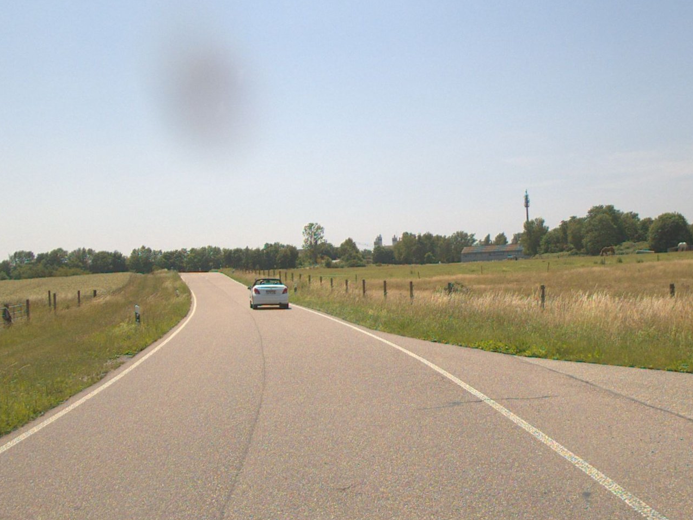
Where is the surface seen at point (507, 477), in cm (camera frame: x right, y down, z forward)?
(122, 157, 663)

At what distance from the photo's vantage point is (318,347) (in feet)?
63.0

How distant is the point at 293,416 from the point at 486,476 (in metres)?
3.36

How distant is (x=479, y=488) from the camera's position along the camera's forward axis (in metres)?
6.28

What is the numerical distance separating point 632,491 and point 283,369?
9.11m

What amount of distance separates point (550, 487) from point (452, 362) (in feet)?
30.2

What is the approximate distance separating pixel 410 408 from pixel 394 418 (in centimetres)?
70

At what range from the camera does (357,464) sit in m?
7.12

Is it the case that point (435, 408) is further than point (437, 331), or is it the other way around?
point (437, 331)

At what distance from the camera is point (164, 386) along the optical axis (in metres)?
13.8

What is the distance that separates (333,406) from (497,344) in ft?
28.2

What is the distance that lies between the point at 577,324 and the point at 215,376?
7.64m

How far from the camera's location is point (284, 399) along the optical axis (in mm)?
11142

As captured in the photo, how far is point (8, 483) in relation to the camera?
754 cm

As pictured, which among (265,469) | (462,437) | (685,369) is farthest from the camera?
(685,369)

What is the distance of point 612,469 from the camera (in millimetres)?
6775

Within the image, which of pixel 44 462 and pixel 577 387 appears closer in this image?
pixel 44 462

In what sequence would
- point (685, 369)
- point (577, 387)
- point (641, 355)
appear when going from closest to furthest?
point (577, 387) < point (685, 369) < point (641, 355)

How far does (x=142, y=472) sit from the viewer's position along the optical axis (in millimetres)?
7334

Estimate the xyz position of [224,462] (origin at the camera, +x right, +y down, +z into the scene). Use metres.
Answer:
(-1.04, 1.63, 7.46)

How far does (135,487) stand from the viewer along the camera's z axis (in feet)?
22.5

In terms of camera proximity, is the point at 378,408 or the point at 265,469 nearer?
the point at 265,469

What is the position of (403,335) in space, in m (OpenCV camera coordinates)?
(1.48, 1.87, 22.90)
